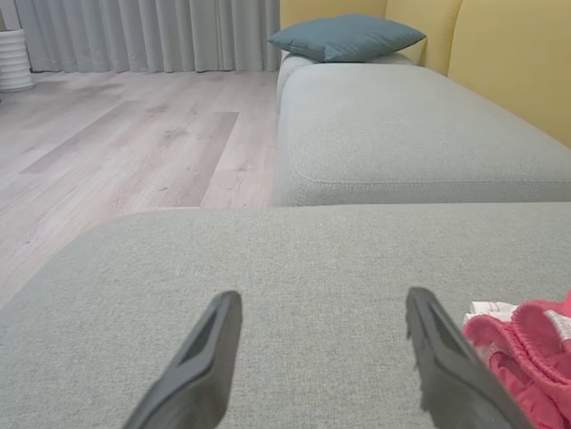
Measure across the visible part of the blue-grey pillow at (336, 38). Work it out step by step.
Actual span ~ 63.9 cm
Endpoints: (268, 38), (422, 38)
Apparent span = 422 - 268 = 154 px
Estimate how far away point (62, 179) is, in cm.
150.8
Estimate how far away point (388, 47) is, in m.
1.661
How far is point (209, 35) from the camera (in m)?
3.382
